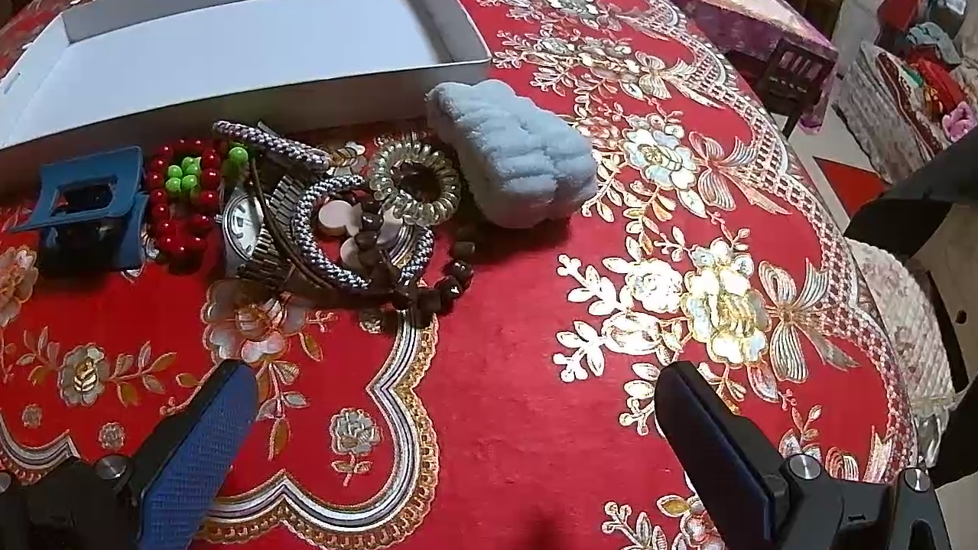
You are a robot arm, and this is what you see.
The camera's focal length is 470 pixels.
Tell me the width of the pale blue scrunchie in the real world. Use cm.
~5.0 cm
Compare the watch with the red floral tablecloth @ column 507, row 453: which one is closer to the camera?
the red floral tablecloth
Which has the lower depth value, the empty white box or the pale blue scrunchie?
the pale blue scrunchie
